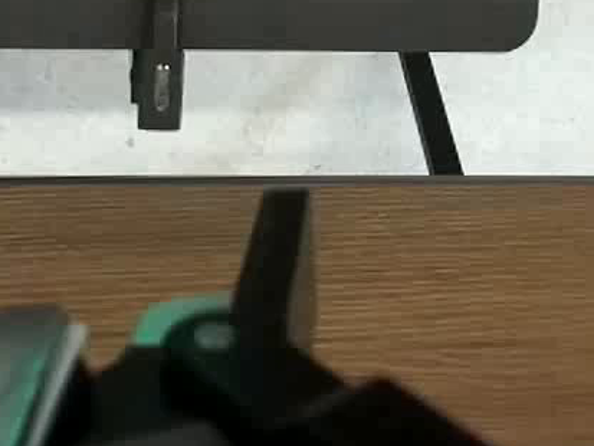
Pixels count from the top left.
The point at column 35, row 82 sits 122 centimeters from the camera.
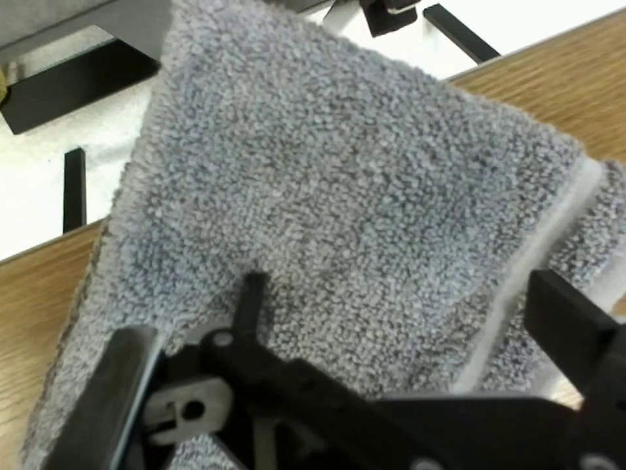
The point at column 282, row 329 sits 16 centimeters from the camera.
